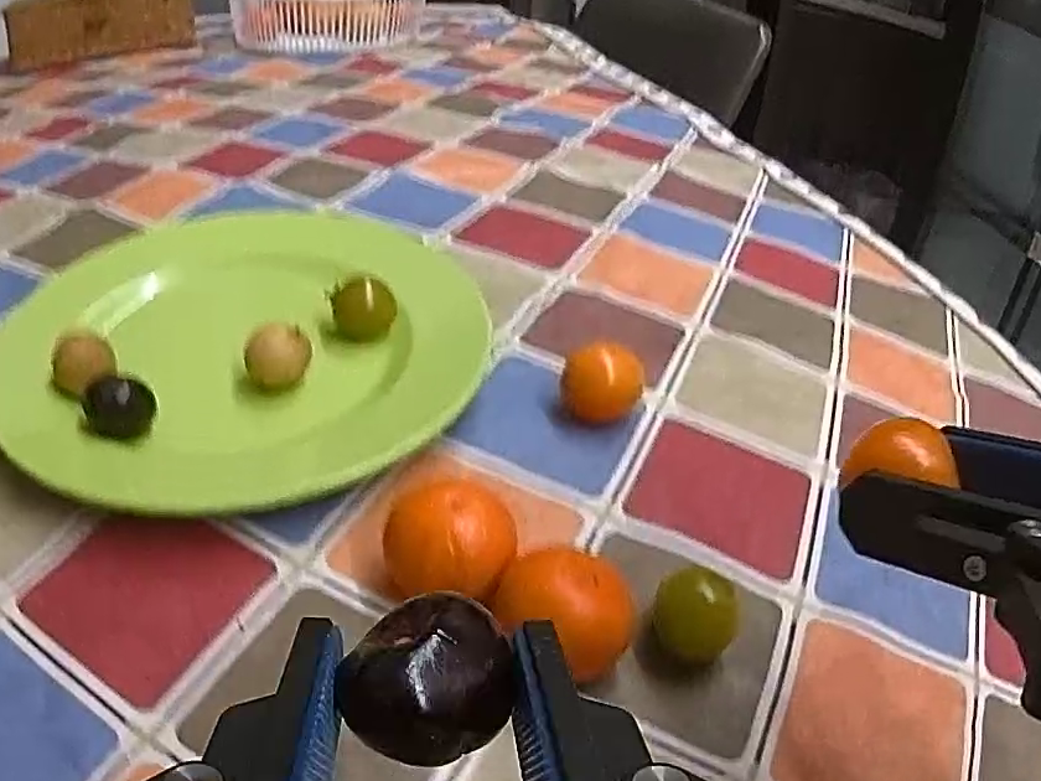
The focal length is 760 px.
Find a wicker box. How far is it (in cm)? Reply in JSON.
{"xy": [148, 11], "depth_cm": 81.6}
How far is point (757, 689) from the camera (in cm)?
21.1
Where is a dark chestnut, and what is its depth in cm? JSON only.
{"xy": [430, 682], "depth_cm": 10.2}
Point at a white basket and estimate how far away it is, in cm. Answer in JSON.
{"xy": [293, 11], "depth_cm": 79.8}
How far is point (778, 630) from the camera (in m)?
0.227
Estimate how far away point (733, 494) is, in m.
0.275
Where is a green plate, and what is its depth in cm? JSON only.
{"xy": [175, 296], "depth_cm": 35.5}
